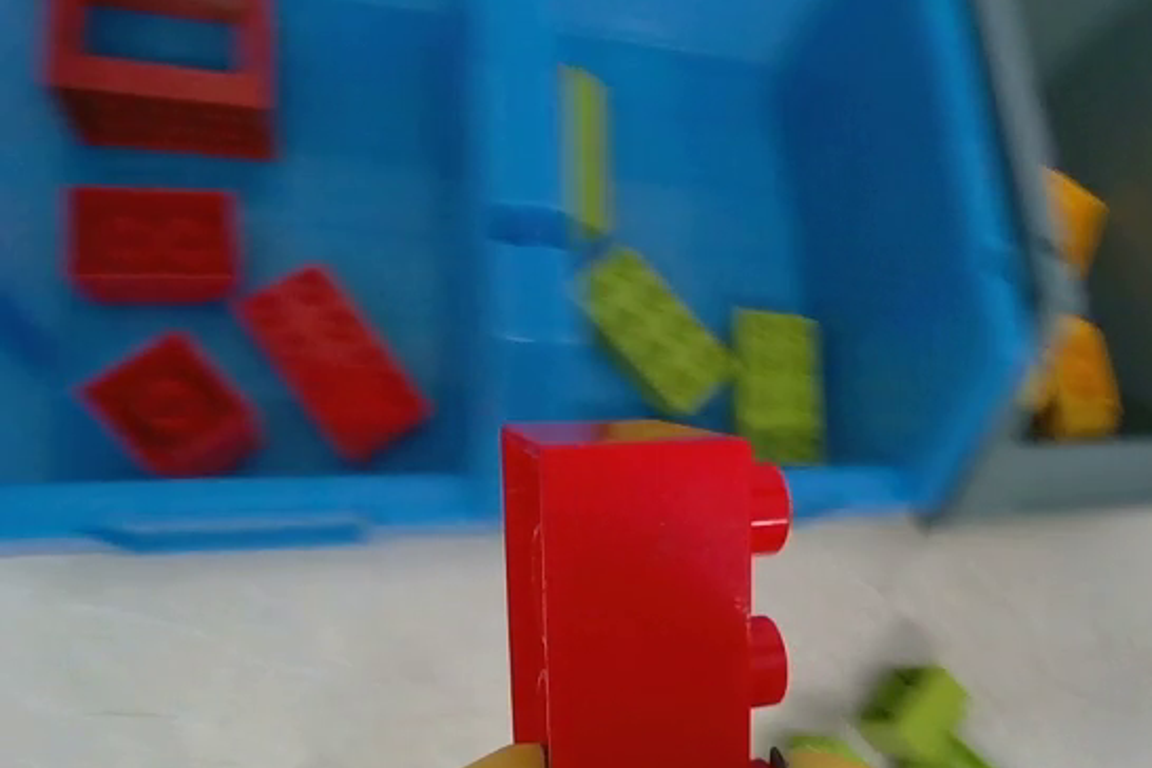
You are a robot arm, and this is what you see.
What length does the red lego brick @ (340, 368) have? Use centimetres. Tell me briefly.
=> Approximately 6.5 centimetres.
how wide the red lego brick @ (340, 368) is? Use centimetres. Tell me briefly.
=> It's about 3.3 centimetres across.
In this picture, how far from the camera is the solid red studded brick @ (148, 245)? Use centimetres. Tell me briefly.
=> 26.2 centimetres, roughly.
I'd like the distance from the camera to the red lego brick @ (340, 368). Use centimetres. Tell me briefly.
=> Approximately 27.4 centimetres.
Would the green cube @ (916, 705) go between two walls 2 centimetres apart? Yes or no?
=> no
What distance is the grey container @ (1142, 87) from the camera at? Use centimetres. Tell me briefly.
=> 37.5 centimetres, roughly.
